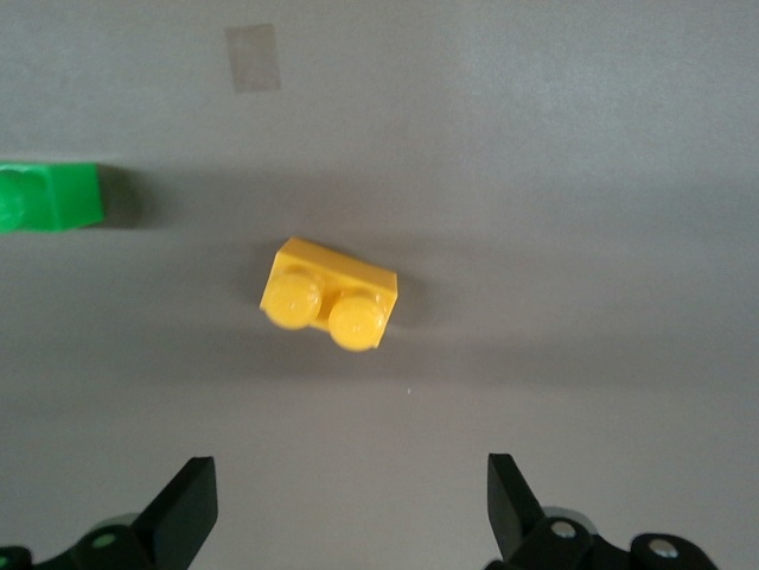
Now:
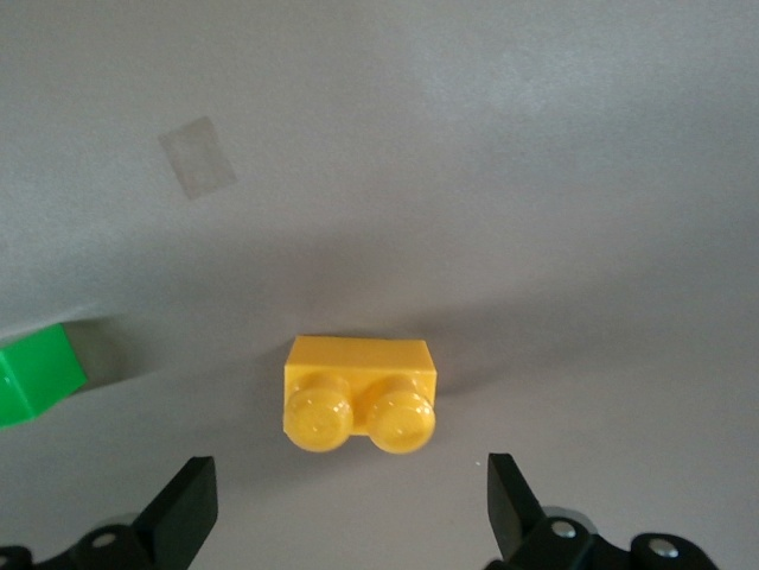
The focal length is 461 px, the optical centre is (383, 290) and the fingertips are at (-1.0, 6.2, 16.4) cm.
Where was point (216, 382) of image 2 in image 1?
[213, 255]
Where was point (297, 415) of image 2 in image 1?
[275, 292]
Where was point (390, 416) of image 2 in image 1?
[350, 315]
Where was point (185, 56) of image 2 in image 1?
out of view
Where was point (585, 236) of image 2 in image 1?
[554, 228]
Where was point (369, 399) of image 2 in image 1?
[336, 300]
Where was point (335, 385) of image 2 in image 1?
[312, 279]
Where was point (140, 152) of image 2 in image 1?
[205, 37]
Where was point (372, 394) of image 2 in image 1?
[341, 297]
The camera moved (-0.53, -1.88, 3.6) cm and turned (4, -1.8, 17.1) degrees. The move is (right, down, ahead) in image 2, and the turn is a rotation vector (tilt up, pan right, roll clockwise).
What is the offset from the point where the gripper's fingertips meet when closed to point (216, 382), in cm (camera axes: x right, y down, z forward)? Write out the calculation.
Match in image 1: (213, 255)
Lens distortion: small
With the camera's turn undone = (213, 255) rotated by (-4, 1.8, -17.1) degrees = (231, 336)
Parallax in y = 336 - 382 = -46 px
Pixels from centre = 336 - 290 = 46 px
Depth = (focal length · move down - pixels from centre · move ahead) / parallax = (461 · (-1.88) - 46 · 3.6) / (-46) = (-866.68 - 165.6) / (-46) = -1032.28 / (-46) = 22.4 cm
Right of the camera = (x - centre x) · depth / focal length = (216 - 383) · 22.4 / 461 = -8.1 cm
Down from the camera = (y - centre y) · depth / focal length = (382 - 290) · 22.4 / 461 = 4.5 cm
From the fingertips = (right, down, depth) - fingertips = (-8.1, 4.5, 22.4) - (-1.0, 6.2, 16.4) = (-7.1, -1.7, 6.0) cm
Is that point where the fingertips would close? no
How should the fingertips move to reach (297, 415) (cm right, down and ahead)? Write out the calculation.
Match in image 1: (275, 292)
Lens distortion: small
With the camera's turn undone = (275, 292) rotated by (-4, 1.8, -17.1) degrees = (300, 353)
Parallax in y = 353 - 415 = -62 px
Pixels from centre = 353 - 290 = 63 px
Depth = (focal length · move down - pixels from centre · move ahead) / parallax = (461 · (-1.88) - 63 · 3.6) / (-62) = (-866.68 - 226.8) / (-62) = -1093.48 / (-62) = 17.6 cm
Right of the camera = (x - centre x) · depth / focal length = (297 - 383) · 17.6 / 461 = -3.3 cm
Down from the camera = (y - centre y) · depth / focal length = (415 - 290) · 17.6 / 461 = 4.8 cm
From the fingertips = (right, down, depth) - fingertips = (-3.3, 4.8, 17.6) - (-1.0, 6.2, 16.4) = (-2.3, -1.4, 1.2) cm
Is that point where the fingertips would close? maybe
